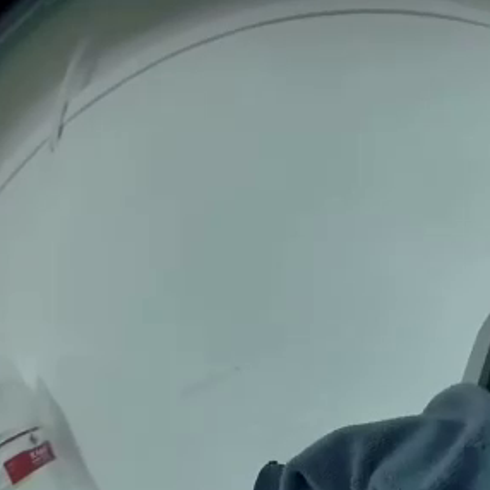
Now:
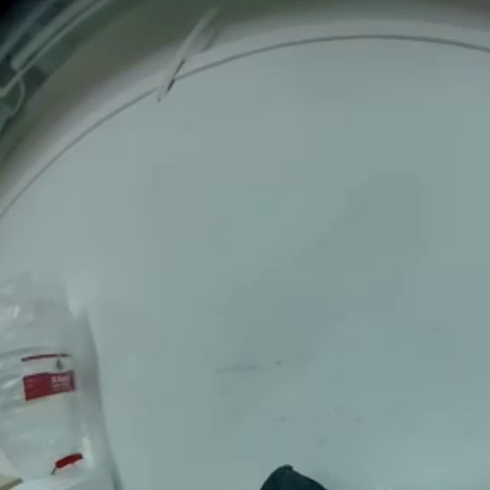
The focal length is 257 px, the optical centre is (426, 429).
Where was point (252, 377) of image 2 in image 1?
[215, 389]
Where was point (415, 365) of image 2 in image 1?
[366, 334]
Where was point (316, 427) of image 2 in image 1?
[288, 418]
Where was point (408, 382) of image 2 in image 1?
[363, 352]
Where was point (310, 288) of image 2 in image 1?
[246, 287]
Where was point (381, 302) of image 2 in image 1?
[317, 282]
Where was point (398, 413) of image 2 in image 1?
[361, 384]
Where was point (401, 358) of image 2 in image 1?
[351, 331]
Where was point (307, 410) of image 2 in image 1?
[275, 404]
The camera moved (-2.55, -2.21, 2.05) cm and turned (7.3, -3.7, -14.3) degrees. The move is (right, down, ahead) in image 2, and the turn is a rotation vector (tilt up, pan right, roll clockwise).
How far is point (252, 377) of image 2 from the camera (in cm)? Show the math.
In image 1: (215, 389)
Lens distortion: too large to triangulate
Depth by eye ≈ 49.3 cm
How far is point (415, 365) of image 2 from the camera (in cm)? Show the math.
In image 1: (366, 334)
Lens distortion: too large to triangulate
Depth by eye ≈ 53.3 cm
